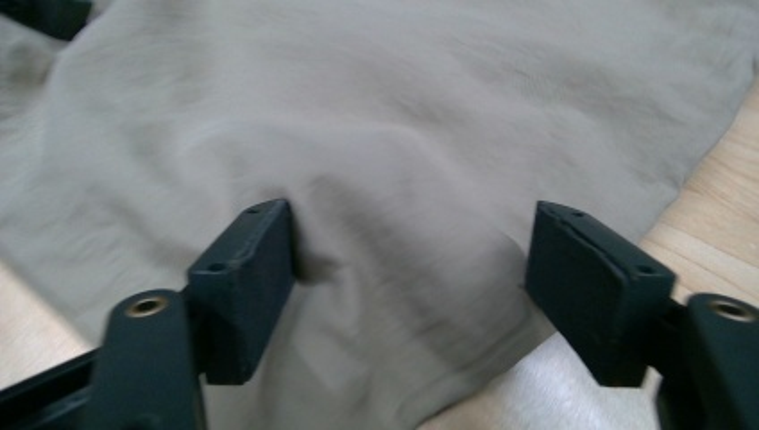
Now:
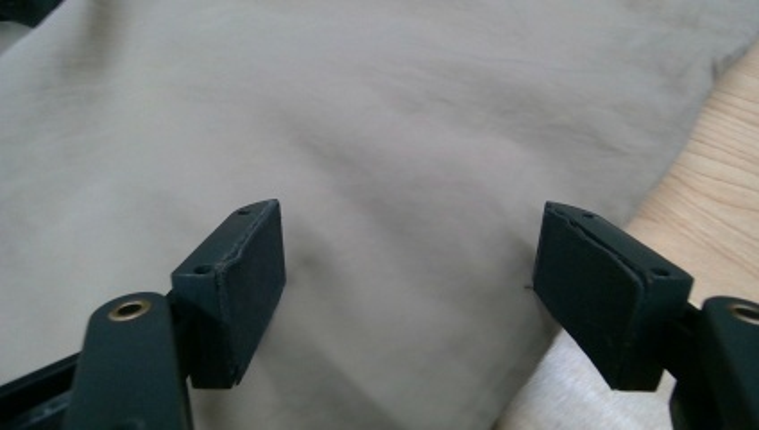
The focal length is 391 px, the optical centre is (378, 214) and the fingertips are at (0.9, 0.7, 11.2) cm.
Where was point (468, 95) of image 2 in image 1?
[540, 69]
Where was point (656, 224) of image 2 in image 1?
[699, 195]
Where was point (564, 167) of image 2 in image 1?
[628, 134]
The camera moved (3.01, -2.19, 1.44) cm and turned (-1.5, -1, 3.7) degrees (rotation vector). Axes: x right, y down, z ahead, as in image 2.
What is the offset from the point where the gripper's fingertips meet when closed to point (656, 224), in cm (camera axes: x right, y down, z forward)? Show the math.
In image 1: (699, 195)
Lens distortion: small
Without the rotation = (699, 195) rotated by (1.5, 1, -3.7) degrees = (709, 163)
Parallax in y = 163 - 224 = -61 px
Pixels from centre = 163 - 214 = -51 px
Depth = (focal length * move down - pixels from centre * move ahead) / parallax = (391 * (-2.19) - (-51) * 1.44) / (-61) = (-856.29 - (-73.44)) / (-61) = -782.85 / (-61) = 12.8 cm
Right of the camera = (x - centre x) * depth / focal length = (656 - 378) * 12.8 / 391 = 9.1 cm
Down from the camera = (y - centre y) * depth / focal length = (224 - 214) * 12.8 / 391 = 0.3 cm
From the fingertips = (right, down, depth) - fingertips = (9.1, 0.3, 12.8) - (0.9, 0.7, 11.2) = (8.2, -0.4, 1.6) cm
Would closing now pinch that exact spot? no
